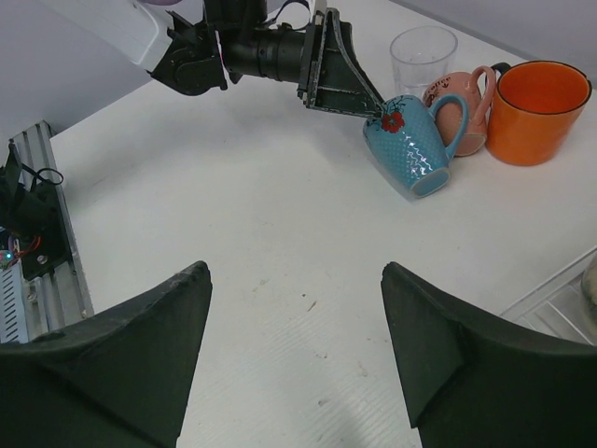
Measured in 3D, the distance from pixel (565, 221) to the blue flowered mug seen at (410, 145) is 0.184 metres.
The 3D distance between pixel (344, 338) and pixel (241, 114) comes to 0.416 metres.
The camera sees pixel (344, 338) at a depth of 0.374 metres.
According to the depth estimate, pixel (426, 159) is 0.396 metres from the camera.
